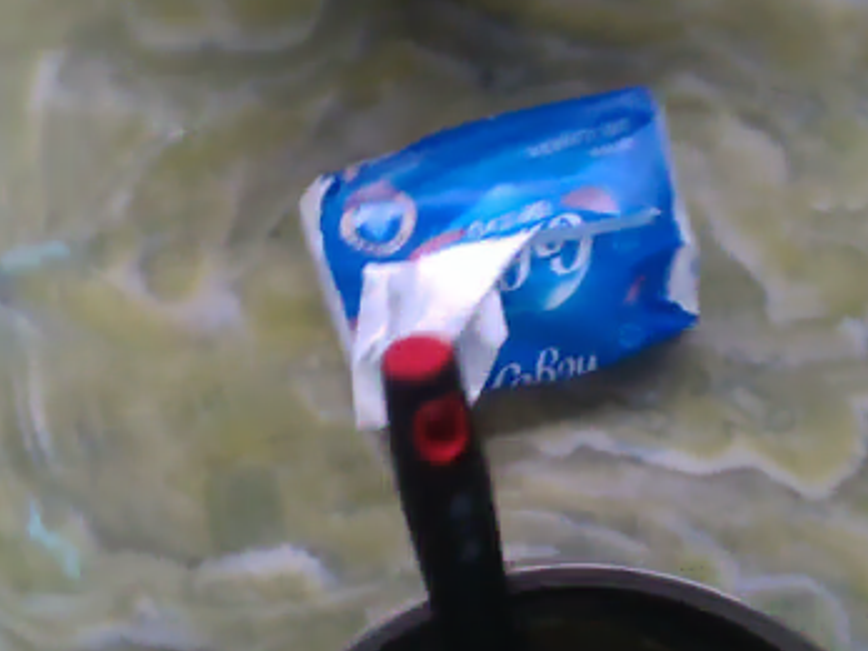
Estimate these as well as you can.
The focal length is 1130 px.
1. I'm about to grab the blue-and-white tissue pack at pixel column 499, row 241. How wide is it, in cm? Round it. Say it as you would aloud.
Fourteen centimetres.
